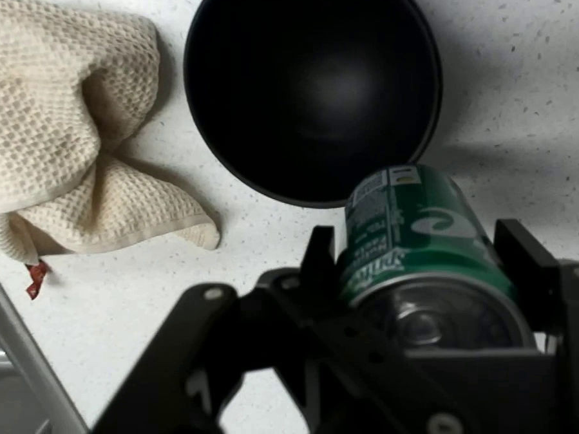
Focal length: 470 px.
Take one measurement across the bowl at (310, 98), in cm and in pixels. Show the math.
Actual size ≈ 11.6 cm
Opposite edges: (185, 89), (443, 89)
Size in the image = 443 - 185 = 258 px
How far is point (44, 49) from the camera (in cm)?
23.7
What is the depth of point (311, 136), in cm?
27.4
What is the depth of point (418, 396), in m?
0.076
